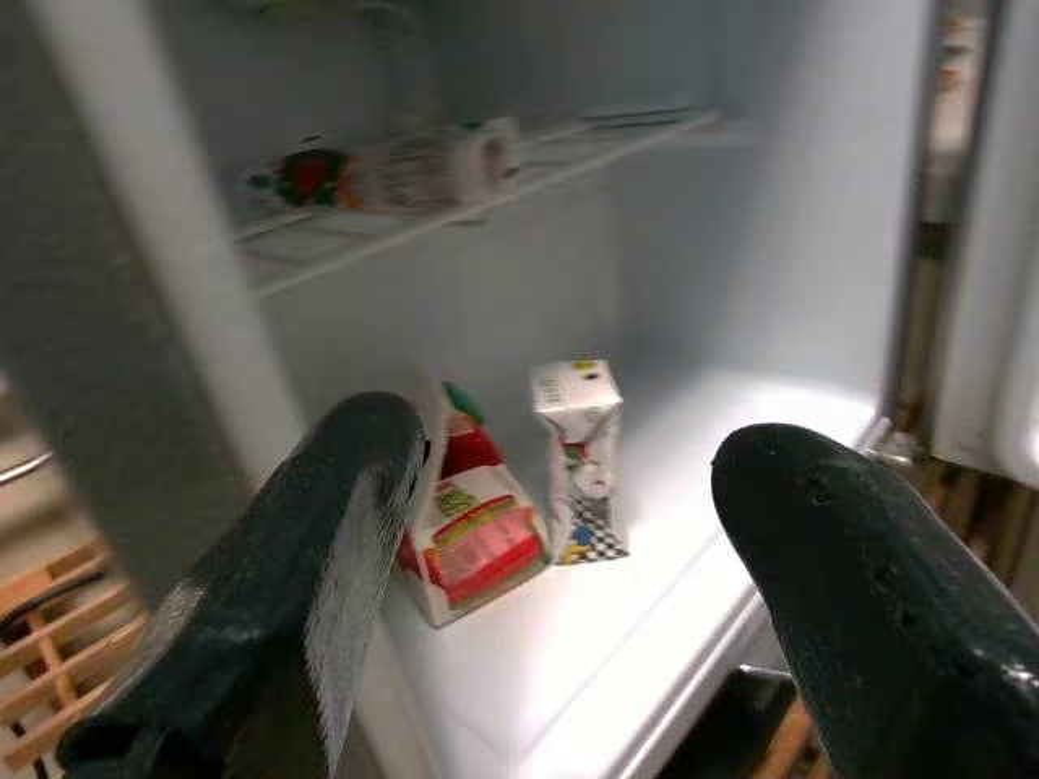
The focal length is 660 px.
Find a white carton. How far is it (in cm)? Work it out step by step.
Position in the image: (577, 463)
Endpoints: (571, 360), (597, 561)
Size in the image = √((597 - 571)² + (561 - 360)²) = 203 px
Physical size ≈ 11.0 cm
Distance = focal length × physical size / size in the image = 660 × 11.0 / 203 = 35.8 cm
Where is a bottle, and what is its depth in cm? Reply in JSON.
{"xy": [390, 172], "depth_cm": 31.3}
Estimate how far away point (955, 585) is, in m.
0.061
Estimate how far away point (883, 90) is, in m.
0.362
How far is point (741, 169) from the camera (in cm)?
43.4
